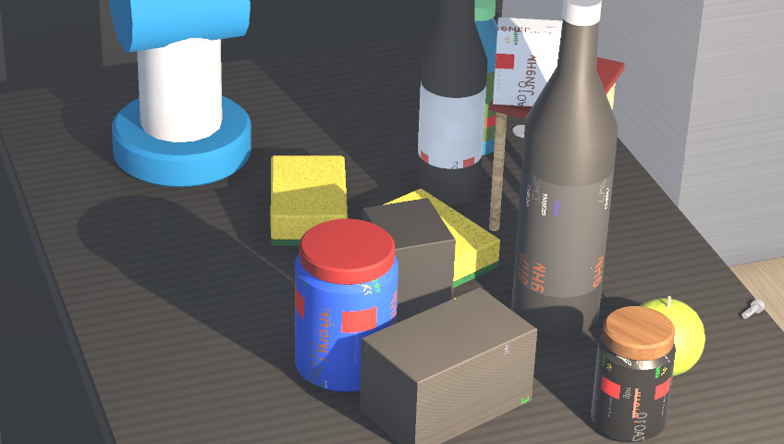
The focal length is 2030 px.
Which has more distance from the camera: the sponge at column 305, row 194 or the jar at column 633, row 374?
the sponge
How far does the bolt at column 753, row 308 lie from the point of view of this shot?
around 5.8 feet
What is the true 3D distance from the box at column 447, row 369 to the spot at column 296, row 135?
around 1.6 feet
Check whether the distance from the camera to the box at column 447, row 369 exceeds 8 feet. Answer yes or no.
no
